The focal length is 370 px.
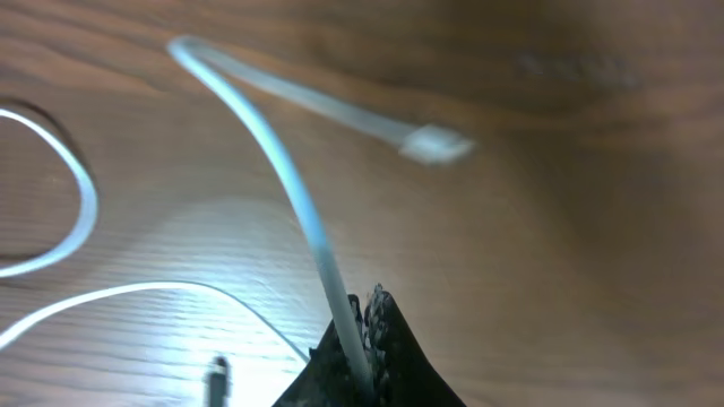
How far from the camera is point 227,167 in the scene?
21.3cm

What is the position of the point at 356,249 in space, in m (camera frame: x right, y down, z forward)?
(-0.001, 0.029, 0.225)

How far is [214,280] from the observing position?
0.217m

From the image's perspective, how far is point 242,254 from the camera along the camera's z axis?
218mm

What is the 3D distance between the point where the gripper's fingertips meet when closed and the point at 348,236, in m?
0.130

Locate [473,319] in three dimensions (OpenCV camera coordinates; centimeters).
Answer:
(7.4, 7.6, 23.7)

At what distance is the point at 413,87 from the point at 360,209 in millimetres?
80

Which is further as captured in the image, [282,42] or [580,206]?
[580,206]

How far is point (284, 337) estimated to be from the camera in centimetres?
22.4

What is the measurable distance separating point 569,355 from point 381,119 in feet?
0.664

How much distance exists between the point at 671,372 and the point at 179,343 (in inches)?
13.04

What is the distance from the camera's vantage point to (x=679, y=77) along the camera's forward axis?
240 millimetres

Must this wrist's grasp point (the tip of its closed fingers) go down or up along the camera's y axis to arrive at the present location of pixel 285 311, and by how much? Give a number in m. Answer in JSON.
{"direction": "down", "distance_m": 0.032}

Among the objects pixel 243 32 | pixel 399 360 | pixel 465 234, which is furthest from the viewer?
pixel 465 234

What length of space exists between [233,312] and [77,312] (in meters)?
0.088

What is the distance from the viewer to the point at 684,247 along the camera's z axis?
9.83 inches

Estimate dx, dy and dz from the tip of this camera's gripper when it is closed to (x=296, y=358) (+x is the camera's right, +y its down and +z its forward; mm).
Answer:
(-38, 62, 131)

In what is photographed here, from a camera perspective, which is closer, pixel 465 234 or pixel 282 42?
pixel 282 42

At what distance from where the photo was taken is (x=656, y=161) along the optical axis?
0.797 feet

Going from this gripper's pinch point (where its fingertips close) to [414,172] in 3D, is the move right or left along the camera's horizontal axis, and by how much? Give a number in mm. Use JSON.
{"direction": "right", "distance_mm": 34}

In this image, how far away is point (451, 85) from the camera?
22.4 cm

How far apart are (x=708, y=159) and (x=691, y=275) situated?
8.0 cm

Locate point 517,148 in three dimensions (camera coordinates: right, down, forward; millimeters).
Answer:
(101, -34, 232)

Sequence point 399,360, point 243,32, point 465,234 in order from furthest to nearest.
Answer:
1. point 465,234
2. point 243,32
3. point 399,360

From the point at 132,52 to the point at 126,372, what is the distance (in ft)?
0.609

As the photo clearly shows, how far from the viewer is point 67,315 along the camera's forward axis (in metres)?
0.210

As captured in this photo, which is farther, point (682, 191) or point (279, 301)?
point (682, 191)
